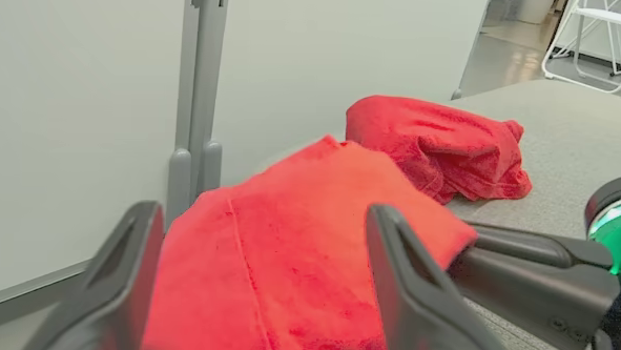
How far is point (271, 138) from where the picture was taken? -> 39.8 inches
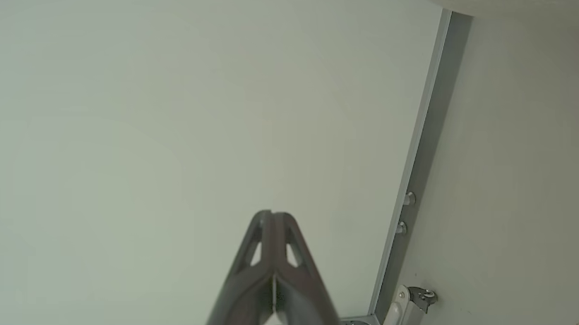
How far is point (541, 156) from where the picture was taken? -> 22.2 inches
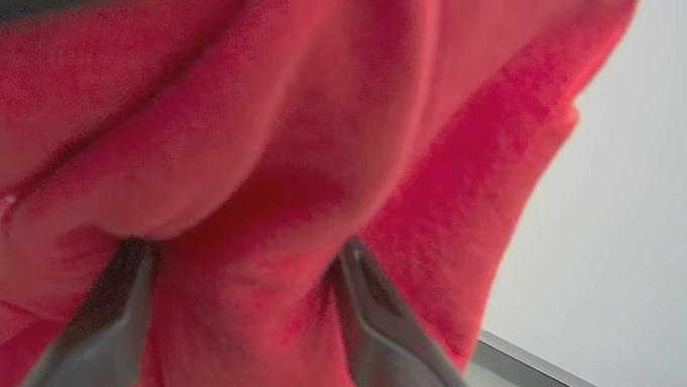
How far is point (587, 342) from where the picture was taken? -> 27.0 inches
